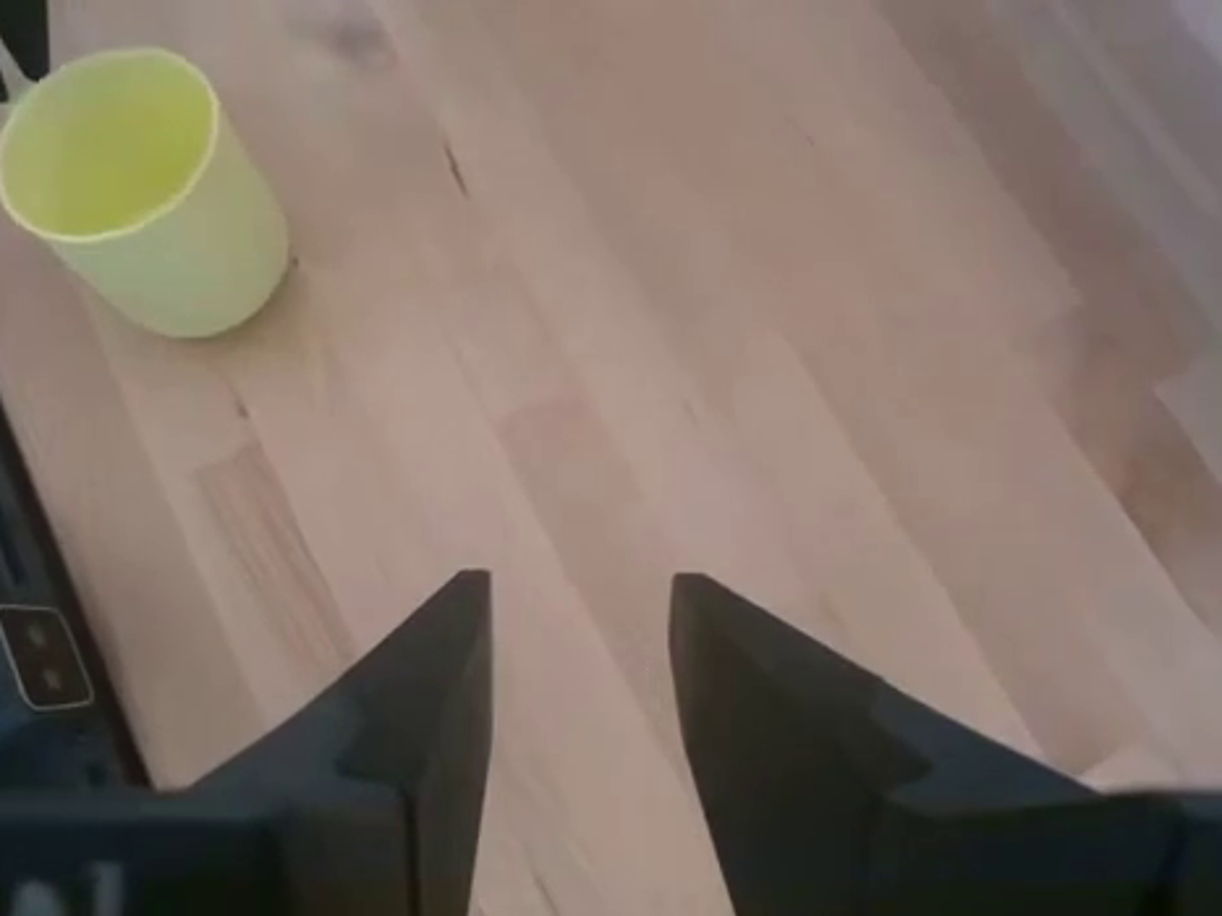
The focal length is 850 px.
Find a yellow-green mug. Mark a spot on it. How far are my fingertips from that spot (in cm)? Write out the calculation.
Where the fingertips would meet: pixel (603, 614), depth ≈ 10.9 cm
Yellow-green mug: pixel (129, 174), depth ≈ 35.5 cm
Forward = object depth − fingertip depth = 35.5 − 10.9 = 24.6 cm
Right of the fingertips ≈ -17.6 cm
Down from the fingertips ≈ -14.4 cm
Straight-line distance = √(forward² + right² + down²) = √(24.6² + (-17.6)² + (-14.4)²) = 33.5 cm
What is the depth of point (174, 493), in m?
0.371
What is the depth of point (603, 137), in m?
0.418
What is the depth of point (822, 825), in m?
0.067
